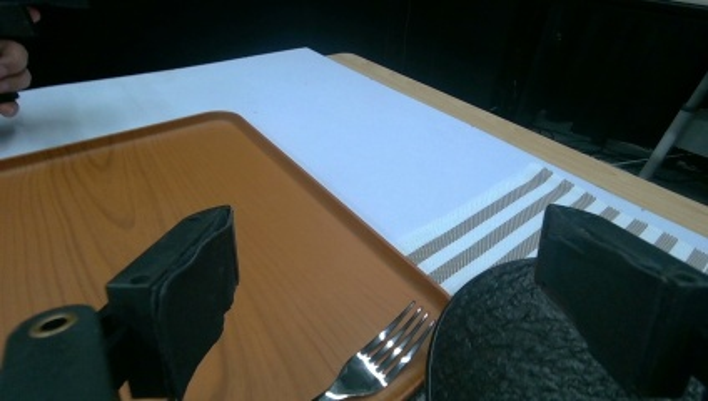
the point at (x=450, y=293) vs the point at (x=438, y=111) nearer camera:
the point at (x=450, y=293)
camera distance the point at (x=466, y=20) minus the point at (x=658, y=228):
116.8 cm
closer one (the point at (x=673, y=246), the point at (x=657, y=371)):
the point at (x=657, y=371)
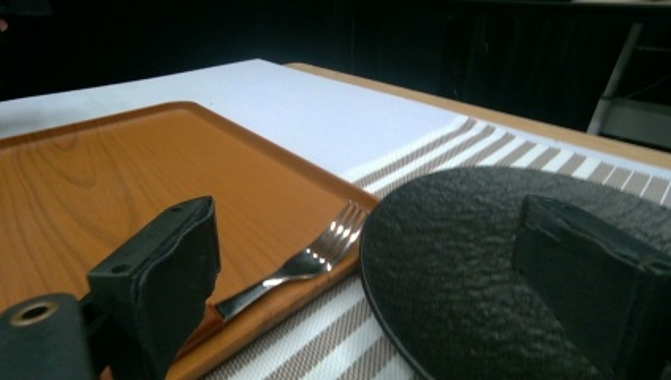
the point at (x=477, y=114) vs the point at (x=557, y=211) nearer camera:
the point at (x=557, y=211)
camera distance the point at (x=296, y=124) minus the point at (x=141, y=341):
35.4 cm
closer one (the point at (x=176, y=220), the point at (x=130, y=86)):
the point at (x=176, y=220)
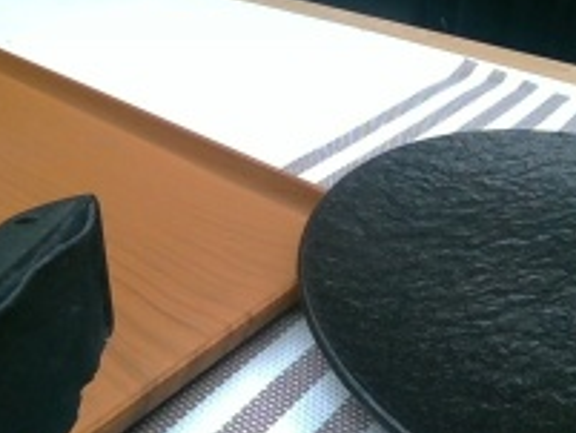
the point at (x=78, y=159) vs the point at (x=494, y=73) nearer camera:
the point at (x=78, y=159)
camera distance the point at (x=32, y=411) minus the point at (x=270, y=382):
-12.4 cm
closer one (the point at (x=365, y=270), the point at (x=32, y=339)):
the point at (x=32, y=339)
